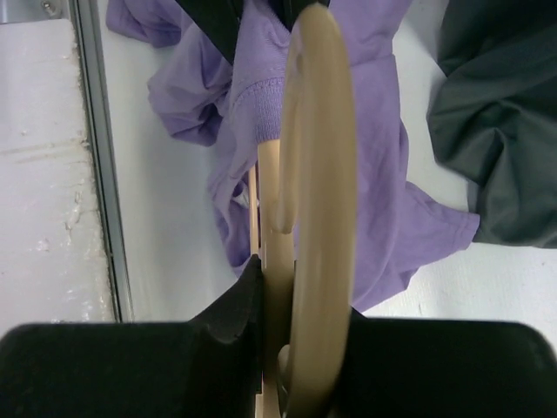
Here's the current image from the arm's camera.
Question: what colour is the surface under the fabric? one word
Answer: White

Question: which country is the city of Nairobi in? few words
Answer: It's in Kenya

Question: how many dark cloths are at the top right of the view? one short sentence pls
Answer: There is one dark cloth at the top right.

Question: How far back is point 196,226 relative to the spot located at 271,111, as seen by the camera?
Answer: 21.4 centimetres

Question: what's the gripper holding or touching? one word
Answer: Fabric

